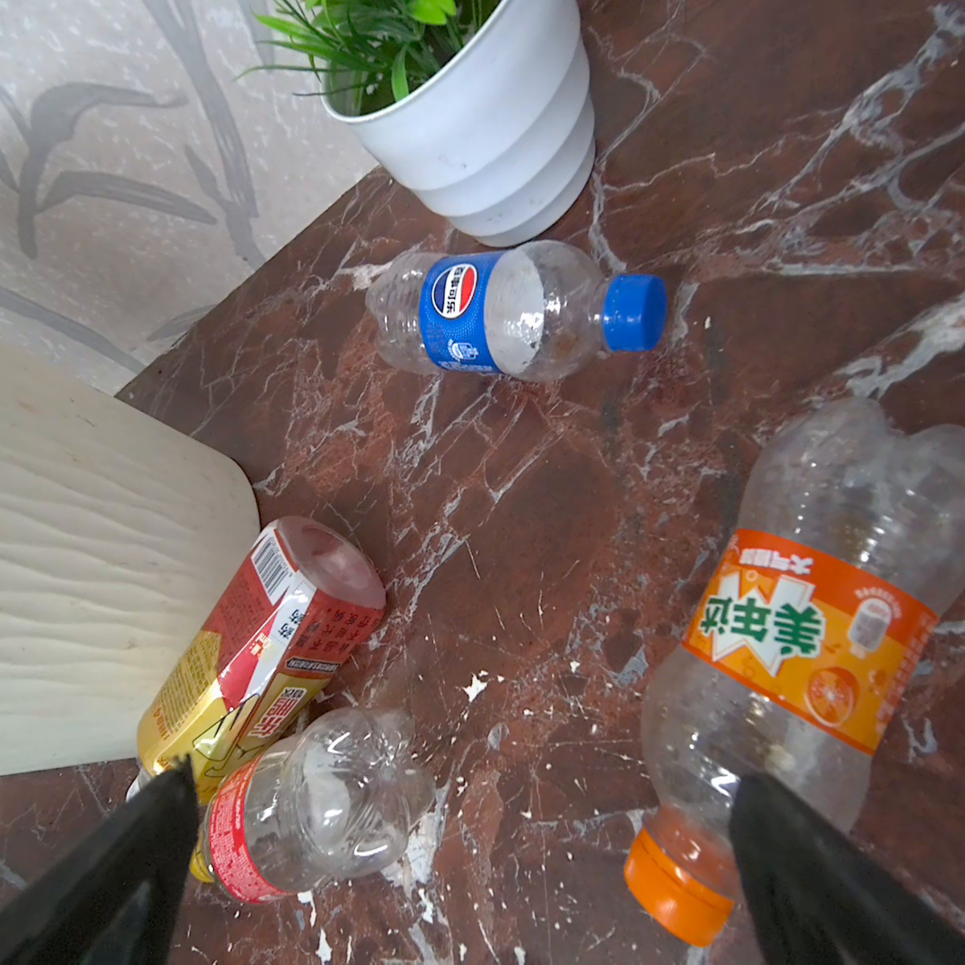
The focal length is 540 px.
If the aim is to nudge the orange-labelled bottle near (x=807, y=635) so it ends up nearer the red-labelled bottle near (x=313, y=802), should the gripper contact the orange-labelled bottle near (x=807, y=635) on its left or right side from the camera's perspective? right
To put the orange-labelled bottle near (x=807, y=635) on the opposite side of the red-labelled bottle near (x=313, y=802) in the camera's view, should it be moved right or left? left
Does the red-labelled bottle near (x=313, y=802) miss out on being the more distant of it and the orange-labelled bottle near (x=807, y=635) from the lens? no
